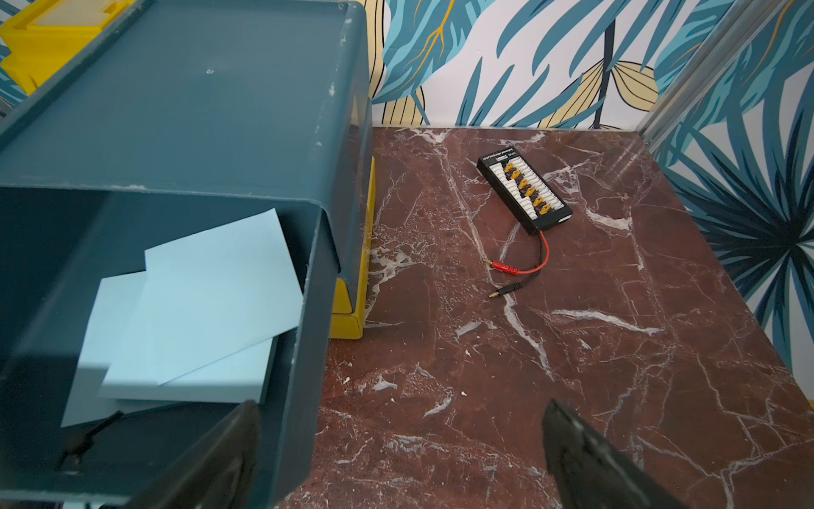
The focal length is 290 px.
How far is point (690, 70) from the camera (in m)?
0.460
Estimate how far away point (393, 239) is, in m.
0.397
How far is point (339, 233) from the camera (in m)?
0.170
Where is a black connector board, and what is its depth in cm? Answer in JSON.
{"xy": [527, 195], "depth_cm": 42.3}
